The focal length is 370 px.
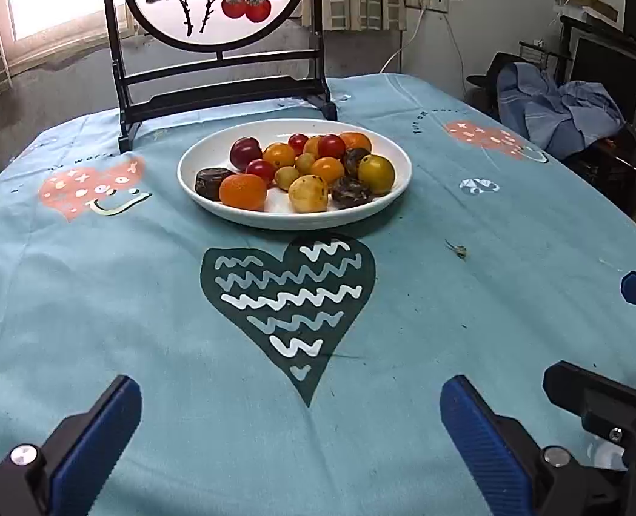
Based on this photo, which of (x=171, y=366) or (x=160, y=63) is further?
(x=160, y=63)

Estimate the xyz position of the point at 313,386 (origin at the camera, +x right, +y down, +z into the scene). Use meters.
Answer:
(-0.002, 0.080, 0.221)

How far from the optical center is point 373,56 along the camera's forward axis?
1184 mm

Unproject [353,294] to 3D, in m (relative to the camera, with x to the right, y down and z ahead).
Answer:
(0.028, 0.028, 0.288)

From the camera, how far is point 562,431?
0.183m

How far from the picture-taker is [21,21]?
78.2 centimetres

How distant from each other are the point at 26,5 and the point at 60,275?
1.262 metres

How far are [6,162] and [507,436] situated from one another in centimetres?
152.5

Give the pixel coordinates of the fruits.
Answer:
[308, 168]

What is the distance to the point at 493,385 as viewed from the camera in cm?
21.8

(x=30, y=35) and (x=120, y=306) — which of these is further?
(x=30, y=35)

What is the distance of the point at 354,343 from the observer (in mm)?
250

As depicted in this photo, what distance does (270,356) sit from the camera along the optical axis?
0.786ft

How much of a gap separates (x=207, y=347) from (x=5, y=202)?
1.288 ft

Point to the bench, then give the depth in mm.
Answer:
(168,312), 265 mm

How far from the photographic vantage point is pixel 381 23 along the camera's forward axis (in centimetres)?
99.4

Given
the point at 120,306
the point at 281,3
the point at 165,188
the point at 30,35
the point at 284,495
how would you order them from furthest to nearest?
the point at 30,35, the point at 281,3, the point at 165,188, the point at 120,306, the point at 284,495

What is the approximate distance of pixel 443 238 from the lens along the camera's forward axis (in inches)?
13.31

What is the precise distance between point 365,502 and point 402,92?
72.5cm
